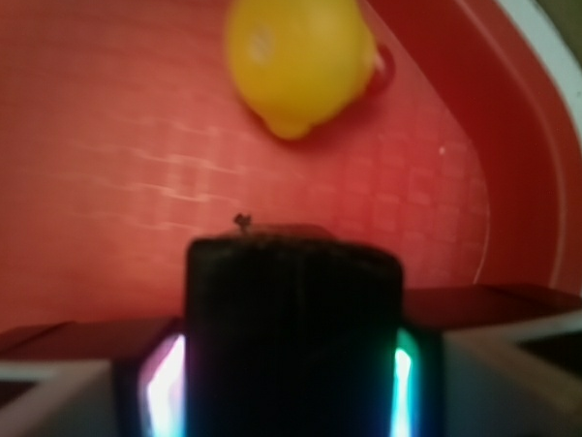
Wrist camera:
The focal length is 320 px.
Prompt: What's the depth to the spot at pixel column 74, row 29? (in inches) Format: JSON
Response: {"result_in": 3.0}

Prompt: Judge whether the spot at pixel column 576, row 165 lies more than 6in away from the camera. Format: JSON
Response: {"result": false}

Prompt: How far is the spot at pixel column 474, row 80 from where the picture was taken? (in inches) Format: JSON
Response: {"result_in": 2.9}

Prompt: Compute the depth of the spot at pixel column 260, row 15 in camera coordinates. (in inches) Format: JSON
Response: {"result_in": 2.3}

